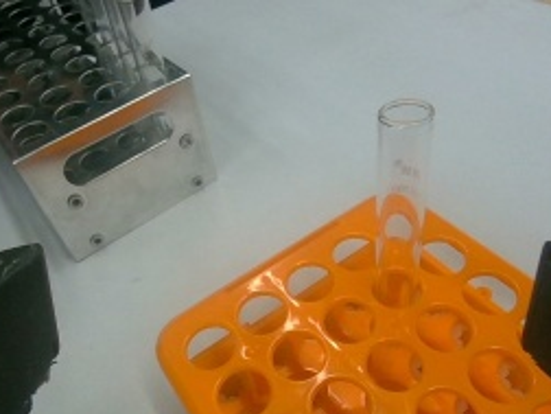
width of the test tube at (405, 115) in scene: 1.4 cm.
